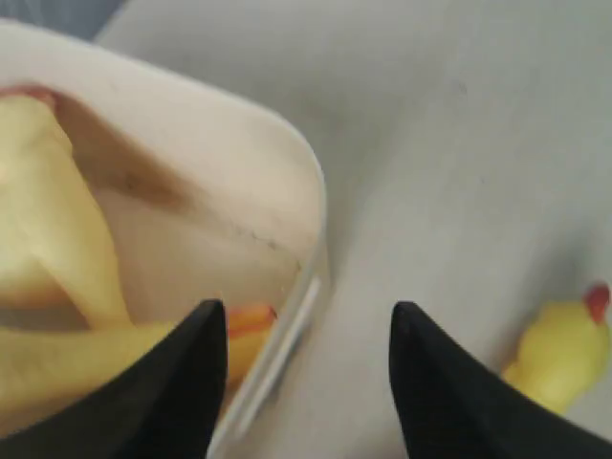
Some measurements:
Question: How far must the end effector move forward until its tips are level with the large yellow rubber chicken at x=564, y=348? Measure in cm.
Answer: 7.7 cm.

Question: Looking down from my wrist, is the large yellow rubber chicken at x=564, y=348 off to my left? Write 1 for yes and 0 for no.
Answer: 0

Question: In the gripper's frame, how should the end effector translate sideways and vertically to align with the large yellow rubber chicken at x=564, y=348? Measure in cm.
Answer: Right: 11.5 cm; down: 6.2 cm.

